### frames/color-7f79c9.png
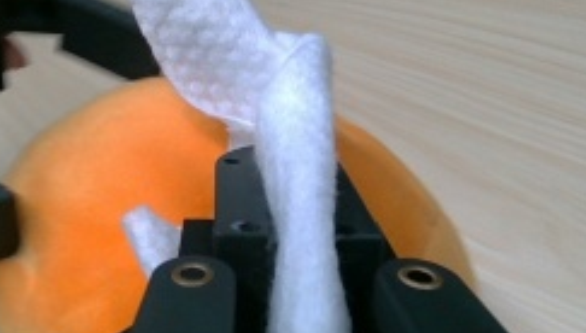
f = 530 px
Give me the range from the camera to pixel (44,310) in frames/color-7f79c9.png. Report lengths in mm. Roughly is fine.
95
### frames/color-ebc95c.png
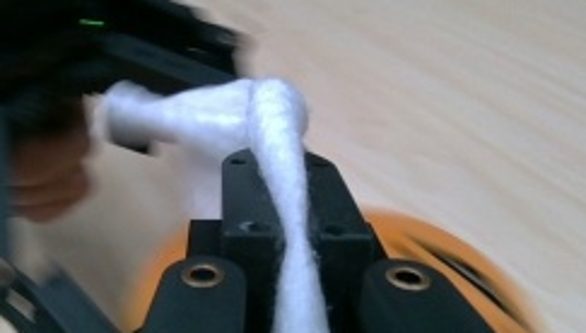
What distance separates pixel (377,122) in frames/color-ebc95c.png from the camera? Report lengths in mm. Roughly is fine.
327
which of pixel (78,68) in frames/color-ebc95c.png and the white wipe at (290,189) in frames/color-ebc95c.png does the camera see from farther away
pixel (78,68) in frames/color-ebc95c.png
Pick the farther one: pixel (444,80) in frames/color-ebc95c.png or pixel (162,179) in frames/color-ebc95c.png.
pixel (444,80) in frames/color-ebc95c.png
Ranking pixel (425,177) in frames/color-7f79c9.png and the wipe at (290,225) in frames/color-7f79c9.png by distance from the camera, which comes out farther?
pixel (425,177) in frames/color-7f79c9.png
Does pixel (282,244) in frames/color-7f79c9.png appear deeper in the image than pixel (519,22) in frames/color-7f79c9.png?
No.
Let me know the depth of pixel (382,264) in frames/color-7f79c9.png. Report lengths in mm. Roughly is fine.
82
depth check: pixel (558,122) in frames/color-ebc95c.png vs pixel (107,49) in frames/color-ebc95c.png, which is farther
pixel (558,122) in frames/color-ebc95c.png
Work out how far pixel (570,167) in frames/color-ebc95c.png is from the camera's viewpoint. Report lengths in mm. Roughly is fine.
300
